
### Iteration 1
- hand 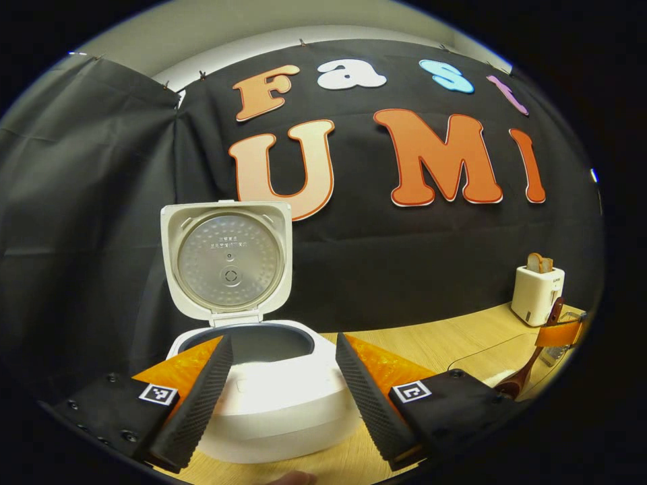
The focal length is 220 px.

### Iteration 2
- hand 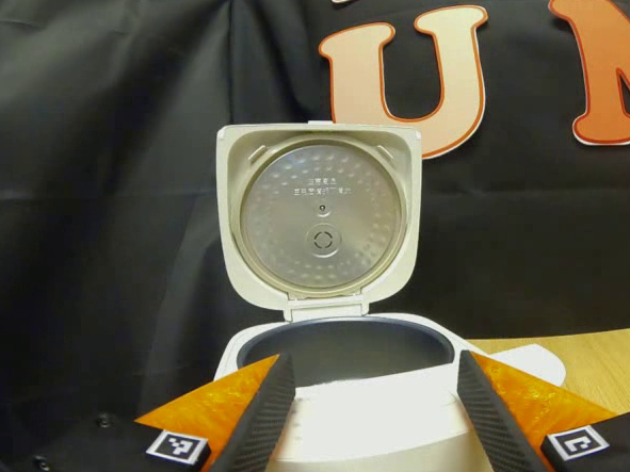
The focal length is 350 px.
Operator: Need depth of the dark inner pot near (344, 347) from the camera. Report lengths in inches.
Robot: 15.9in.
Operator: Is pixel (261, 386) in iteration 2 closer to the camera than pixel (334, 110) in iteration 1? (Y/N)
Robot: Y.
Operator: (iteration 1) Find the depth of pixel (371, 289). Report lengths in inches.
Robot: 21.9in.
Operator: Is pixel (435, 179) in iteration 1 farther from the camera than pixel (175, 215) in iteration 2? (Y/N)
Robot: N.
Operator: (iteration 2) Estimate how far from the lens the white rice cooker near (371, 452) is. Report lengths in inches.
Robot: 4.4in.
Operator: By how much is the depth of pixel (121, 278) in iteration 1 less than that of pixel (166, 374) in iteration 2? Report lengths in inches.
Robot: 7.0in.
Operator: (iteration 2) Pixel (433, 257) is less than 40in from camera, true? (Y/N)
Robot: Y.
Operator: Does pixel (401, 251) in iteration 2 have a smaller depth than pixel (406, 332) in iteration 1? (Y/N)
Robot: Y.
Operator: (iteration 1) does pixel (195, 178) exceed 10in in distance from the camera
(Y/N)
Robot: Y.
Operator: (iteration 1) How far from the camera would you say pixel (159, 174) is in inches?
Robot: 23.2in.
